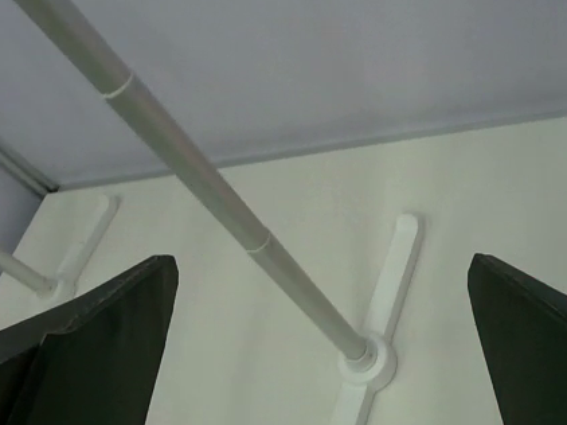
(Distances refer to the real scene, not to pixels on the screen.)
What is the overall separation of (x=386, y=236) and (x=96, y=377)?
576mm

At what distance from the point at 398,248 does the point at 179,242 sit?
1.138 ft

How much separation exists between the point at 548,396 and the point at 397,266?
51.4cm

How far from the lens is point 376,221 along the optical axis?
0.68 metres

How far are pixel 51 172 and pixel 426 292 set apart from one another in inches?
31.12

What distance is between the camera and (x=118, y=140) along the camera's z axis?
92.3 cm

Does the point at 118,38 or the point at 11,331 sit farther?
the point at 118,38

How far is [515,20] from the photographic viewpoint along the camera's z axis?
57.9 cm

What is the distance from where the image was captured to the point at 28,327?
0.321 ft

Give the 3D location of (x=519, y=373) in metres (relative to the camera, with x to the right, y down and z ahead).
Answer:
(0.051, 0.035, 0.111)

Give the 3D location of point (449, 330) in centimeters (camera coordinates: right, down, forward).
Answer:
(17.7, 12.5, 55.1)

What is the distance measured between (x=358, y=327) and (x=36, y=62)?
607 mm

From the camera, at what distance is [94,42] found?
0.26 metres

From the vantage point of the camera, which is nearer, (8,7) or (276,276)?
(276,276)

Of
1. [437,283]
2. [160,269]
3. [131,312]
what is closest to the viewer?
[131,312]

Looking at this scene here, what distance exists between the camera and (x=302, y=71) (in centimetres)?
71.0

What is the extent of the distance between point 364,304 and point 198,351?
22.1 cm

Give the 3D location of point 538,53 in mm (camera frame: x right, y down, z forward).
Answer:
(309, -193, 608)

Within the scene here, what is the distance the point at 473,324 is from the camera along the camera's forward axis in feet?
1.78

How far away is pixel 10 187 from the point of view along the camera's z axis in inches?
40.23

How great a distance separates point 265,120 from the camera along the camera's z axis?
2.645 feet

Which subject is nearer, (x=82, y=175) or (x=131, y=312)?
(x=131, y=312)

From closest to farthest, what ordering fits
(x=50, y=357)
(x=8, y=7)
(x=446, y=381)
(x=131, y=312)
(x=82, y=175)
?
1. (x=50, y=357)
2. (x=131, y=312)
3. (x=446, y=381)
4. (x=8, y=7)
5. (x=82, y=175)
